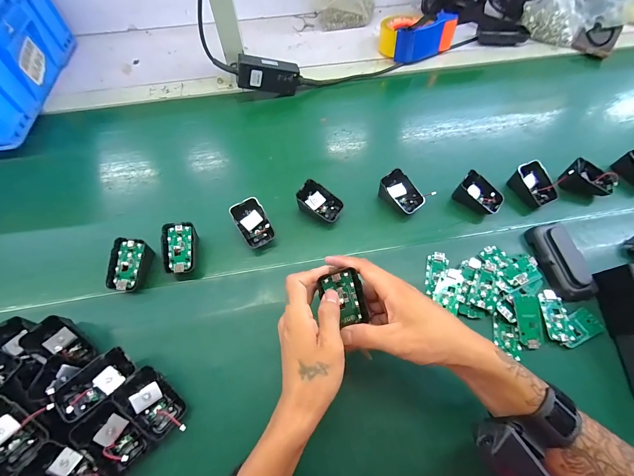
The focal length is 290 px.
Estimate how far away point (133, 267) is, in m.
0.373
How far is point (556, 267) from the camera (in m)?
0.382
